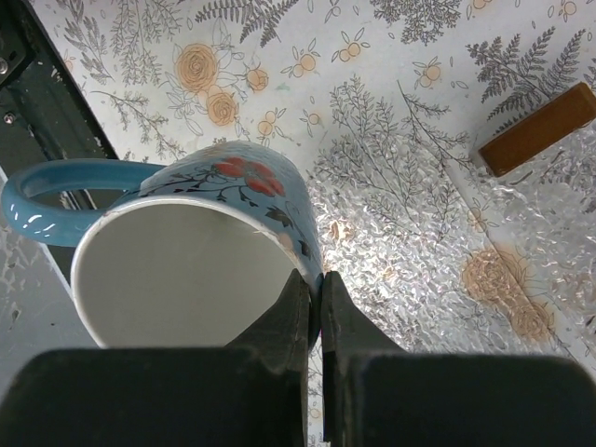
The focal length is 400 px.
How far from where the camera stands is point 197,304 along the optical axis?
177 millimetres

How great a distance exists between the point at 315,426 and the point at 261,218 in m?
0.06

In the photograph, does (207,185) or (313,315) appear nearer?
(313,315)

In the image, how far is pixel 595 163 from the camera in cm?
25.9

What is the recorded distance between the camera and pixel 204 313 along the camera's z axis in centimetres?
17.7

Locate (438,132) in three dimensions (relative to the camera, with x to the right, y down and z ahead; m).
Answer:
(0.103, -0.066, 0.290)

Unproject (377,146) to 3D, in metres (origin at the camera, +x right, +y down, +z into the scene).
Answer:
(0.061, -0.059, 0.305)

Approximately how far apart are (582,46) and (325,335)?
283 millimetres

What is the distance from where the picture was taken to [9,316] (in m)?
0.47

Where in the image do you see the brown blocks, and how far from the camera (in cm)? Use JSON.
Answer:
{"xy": [540, 128], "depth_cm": 19.9}

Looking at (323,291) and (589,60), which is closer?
(323,291)

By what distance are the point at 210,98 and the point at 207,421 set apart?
345 millimetres

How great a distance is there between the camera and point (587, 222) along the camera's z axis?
265 millimetres

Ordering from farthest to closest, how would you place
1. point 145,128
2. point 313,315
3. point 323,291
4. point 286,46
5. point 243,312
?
point 145,128 → point 286,46 → point 243,312 → point 323,291 → point 313,315

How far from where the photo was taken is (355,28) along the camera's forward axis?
29.9 centimetres

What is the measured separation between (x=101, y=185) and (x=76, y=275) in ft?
0.18

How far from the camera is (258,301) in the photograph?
18.6 centimetres

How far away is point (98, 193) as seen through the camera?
40.1 centimetres
